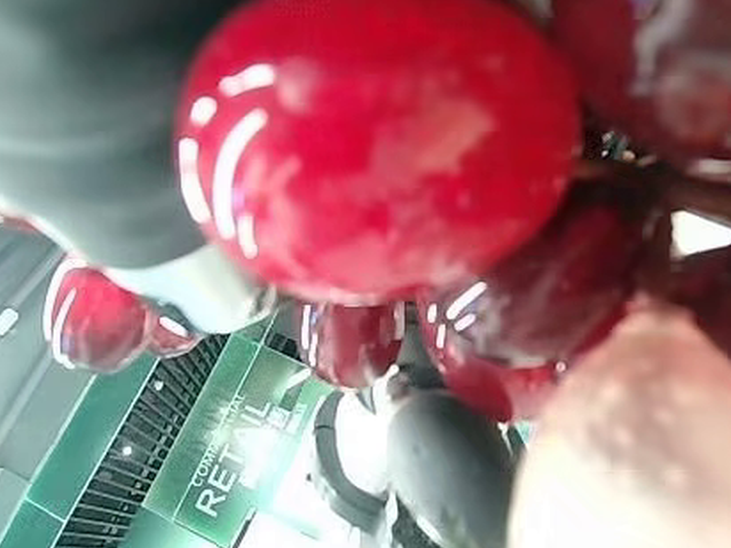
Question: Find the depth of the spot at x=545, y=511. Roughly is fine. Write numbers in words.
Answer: Six centimetres

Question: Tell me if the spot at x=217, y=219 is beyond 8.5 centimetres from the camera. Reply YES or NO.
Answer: NO

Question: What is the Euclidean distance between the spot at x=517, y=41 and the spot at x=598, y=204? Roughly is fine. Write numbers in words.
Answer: Two centimetres

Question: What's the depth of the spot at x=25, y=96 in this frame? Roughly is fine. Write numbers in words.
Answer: Six centimetres

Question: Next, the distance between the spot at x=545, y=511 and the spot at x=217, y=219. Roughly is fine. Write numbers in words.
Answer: Five centimetres

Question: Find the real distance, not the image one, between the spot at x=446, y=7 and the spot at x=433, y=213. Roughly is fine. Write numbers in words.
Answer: Two centimetres

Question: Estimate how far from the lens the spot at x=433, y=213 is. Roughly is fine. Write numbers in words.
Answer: Six centimetres

